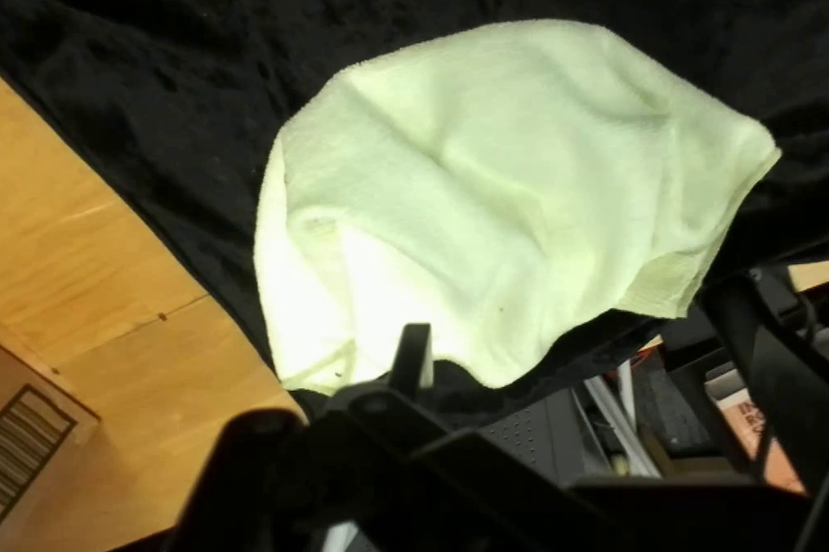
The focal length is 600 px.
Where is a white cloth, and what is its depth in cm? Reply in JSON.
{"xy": [509, 177], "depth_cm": 25.7}
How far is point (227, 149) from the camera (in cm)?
29.2
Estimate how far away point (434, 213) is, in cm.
24.8
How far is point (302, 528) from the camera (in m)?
0.105
